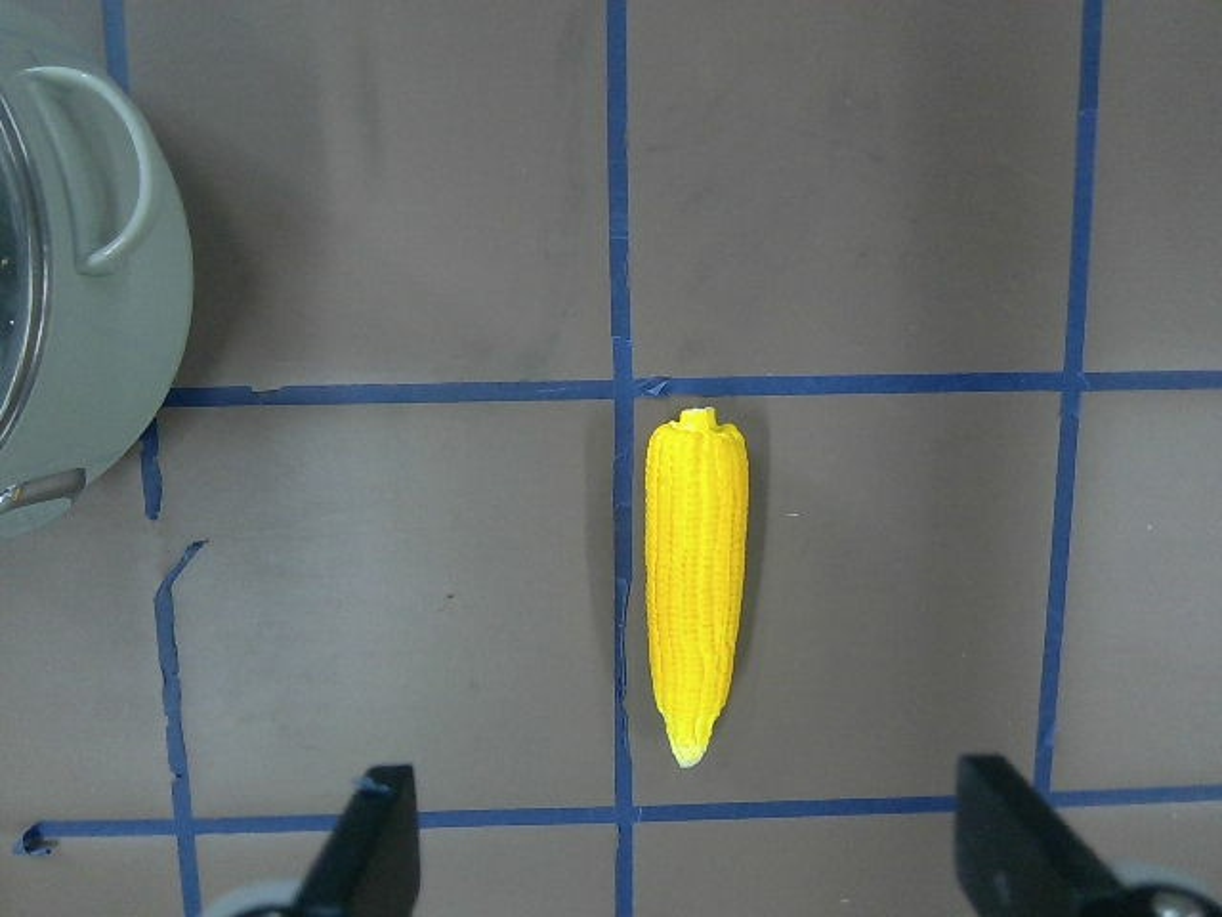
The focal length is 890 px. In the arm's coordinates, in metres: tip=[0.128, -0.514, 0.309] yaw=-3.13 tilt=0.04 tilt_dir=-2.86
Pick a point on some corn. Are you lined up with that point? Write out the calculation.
Corn: at (697, 583)
Where the gripper would land: (620, 516)
Error right in the image ~ 0.037 m
Error up in the image ~ -0.028 m
Image right, in the arm's axes = (cos(yaw), sin(yaw)) = (cos(-3.13), sin(-3.13)) = (-1.000, -0.012)
Image up, in the arm's axes = (-sin(yaw), cos(yaw)) = (0.012, -1.000)
Move = error right * image right + error up * image up = 0.037 * (-1.000, -0.012) + (-0.028) * (0.012, -1.000) = (-0.037, 0.028) m
Target = tip + move = (0.128, -0.514) + (-0.037, 0.028) = (0.091, -0.486) m
Length of the move = sqrt((-0.037)**2 + 0.028**2) = 0.046 m
Lined up (within 0.02 m)? 0.046 >= 0.02, so no
